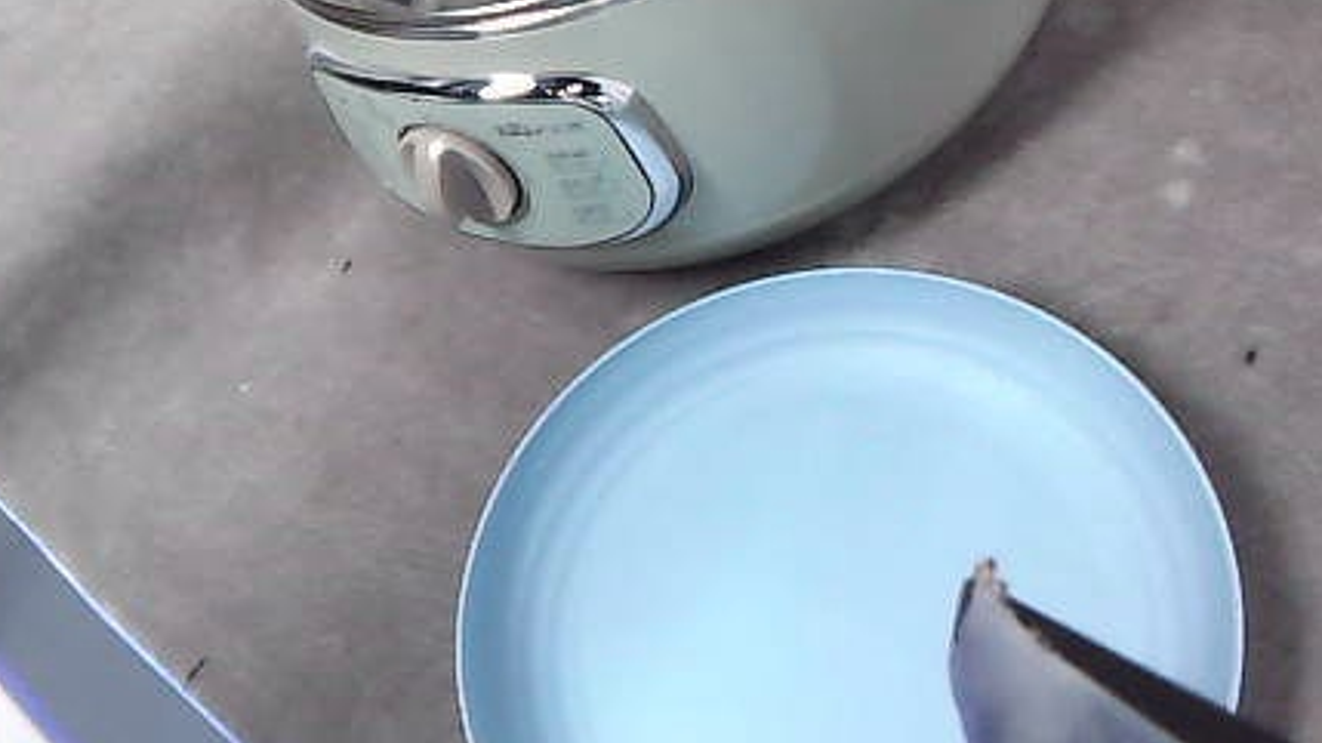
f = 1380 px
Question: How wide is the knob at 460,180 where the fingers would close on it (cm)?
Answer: about 3.7 centimeters

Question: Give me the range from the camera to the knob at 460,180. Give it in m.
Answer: about 0.402 meters

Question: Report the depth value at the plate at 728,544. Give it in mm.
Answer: about 402 millimeters

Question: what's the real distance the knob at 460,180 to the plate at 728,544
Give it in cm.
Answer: about 13.1 centimeters

